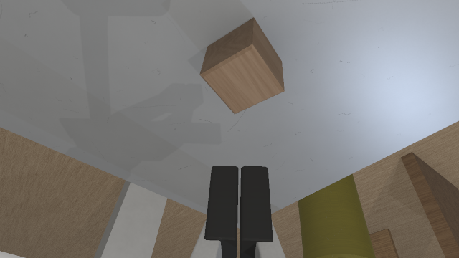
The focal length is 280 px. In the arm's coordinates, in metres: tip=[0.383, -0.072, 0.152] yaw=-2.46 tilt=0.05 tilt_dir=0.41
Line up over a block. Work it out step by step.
Block: at (243, 67)
Going straight down, the gripper lands at: (246, 83)
Error right in the image ≈ -0.002 m
Error up in the image ≈ 0.010 m
Image right, in the arm's axes = (cos(yaw), sin(yaw)) = (cos(-2.46), sin(-2.46)) = (-0.777, -0.630)
Image up, in the arm's axes = (-sin(yaw), cos(yaw)) = (0.630, -0.777)
Move = error right · image right + error up · image up = -0.002 · (-0.777, -0.630) + 0.010 · (0.630, -0.777) = (0.008, -0.007) m
Goal = tip + move = (0.383, -0.072) + (0.008, -0.007) = (0.391, -0.079) m
Length of the move = √(0.008² + (-0.007)²) = 0.011 m
Lined up to begin with (within 0.02 m)? 0.011 < 0.02, so yes
